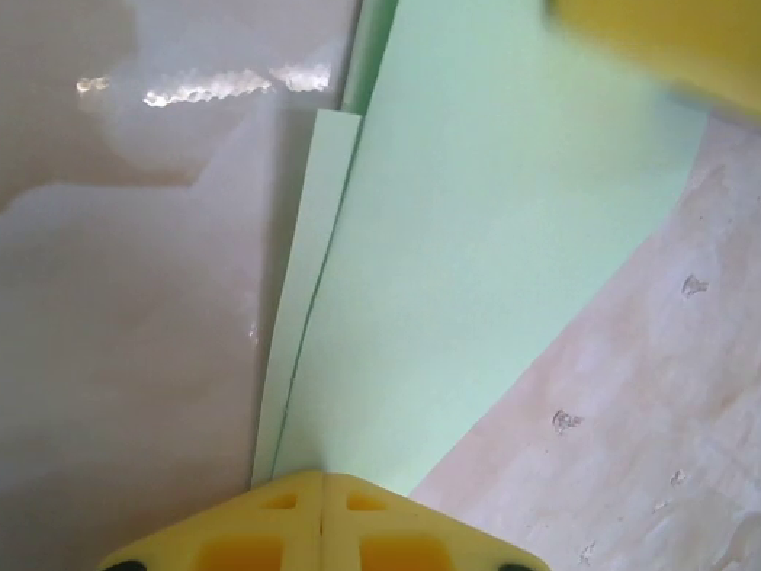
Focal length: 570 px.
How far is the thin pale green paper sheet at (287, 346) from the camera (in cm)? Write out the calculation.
Physical size ≈ 5.5 cm
Edge pixels: (258, 481), (339, 113)
Size in the image = √((339 − 258)² + (481 − 113)²) = 377 px
Distance from the camera = focal length × physical size ÷ size in the image = 570 × 5.5 ÷ 377 = 8.3 cm
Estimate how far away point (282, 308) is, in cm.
8.0
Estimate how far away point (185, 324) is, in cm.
7.3
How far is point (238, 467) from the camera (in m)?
0.084
